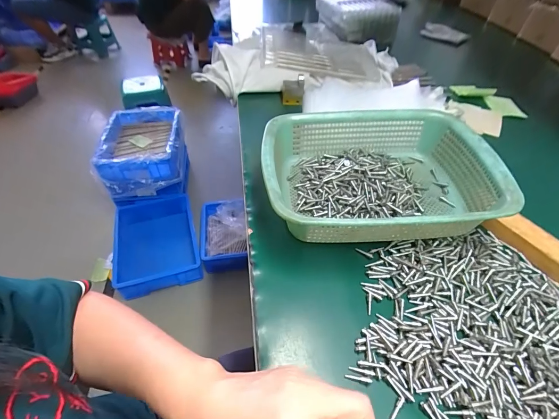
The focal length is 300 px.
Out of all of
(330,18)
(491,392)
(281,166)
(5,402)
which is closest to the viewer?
(5,402)

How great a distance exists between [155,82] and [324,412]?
1503mm

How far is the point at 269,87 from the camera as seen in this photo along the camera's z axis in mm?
634

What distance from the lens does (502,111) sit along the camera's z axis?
61.7 centimetres

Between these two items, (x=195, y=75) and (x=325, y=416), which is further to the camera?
(x=195, y=75)

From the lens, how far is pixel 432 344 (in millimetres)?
301

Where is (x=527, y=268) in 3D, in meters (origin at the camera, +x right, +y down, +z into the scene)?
(0.303, 0.072, 0.364)

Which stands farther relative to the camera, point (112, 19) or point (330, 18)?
point (112, 19)

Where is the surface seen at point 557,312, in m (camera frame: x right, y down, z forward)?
(0.293, 0.109, 0.315)

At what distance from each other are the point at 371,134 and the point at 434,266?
22.3cm

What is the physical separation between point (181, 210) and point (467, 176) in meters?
1.10

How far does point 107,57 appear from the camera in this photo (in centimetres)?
184.4

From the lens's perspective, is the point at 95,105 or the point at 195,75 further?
the point at 95,105

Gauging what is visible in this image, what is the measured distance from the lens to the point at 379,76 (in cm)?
67.8

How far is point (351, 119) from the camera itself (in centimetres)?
45.4

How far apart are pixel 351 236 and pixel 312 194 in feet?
0.29

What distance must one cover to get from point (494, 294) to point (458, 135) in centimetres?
22.2

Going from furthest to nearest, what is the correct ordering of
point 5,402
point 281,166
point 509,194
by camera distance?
point 281,166, point 509,194, point 5,402

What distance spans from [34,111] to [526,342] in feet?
6.83

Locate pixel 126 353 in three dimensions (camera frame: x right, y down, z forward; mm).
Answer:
(-129, 122, 252)

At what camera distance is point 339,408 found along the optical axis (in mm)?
184

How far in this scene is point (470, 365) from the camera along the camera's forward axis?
0.934ft

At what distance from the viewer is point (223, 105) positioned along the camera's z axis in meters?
1.74
